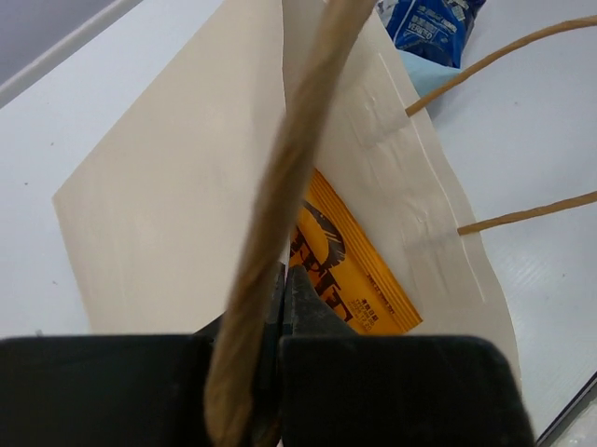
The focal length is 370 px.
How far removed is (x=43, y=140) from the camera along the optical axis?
1.478 ft

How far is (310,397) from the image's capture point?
0.098ft

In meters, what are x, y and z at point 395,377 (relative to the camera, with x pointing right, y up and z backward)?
(0.008, -0.013, -0.031)

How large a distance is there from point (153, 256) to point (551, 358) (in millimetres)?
426

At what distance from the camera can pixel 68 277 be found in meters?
0.405

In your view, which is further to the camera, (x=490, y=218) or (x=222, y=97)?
(x=222, y=97)

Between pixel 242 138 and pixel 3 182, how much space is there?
29.7cm

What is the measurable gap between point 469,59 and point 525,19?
94mm

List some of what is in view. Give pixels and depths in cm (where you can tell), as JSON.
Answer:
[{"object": "long orange chip bag", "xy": [350, 270]}, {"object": "loop handle", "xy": [280, 186]}, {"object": "blue packet", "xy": [429, 22], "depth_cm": 37.8}]

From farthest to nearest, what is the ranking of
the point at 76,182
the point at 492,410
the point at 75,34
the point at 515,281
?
1. the point at 75,34
2. the point at 76,182
3. the point at 515,281
4. the point at 492,410

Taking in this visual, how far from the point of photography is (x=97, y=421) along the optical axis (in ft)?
0.095

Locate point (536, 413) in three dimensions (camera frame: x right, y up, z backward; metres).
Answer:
(0.226, -0.177, -0.346)

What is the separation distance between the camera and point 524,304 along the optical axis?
371 mm

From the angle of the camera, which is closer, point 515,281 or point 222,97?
point 515,281

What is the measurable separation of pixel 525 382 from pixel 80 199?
1.703ft

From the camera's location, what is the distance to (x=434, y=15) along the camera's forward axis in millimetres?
375

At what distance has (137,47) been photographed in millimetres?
477

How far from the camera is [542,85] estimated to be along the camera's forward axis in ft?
1.410
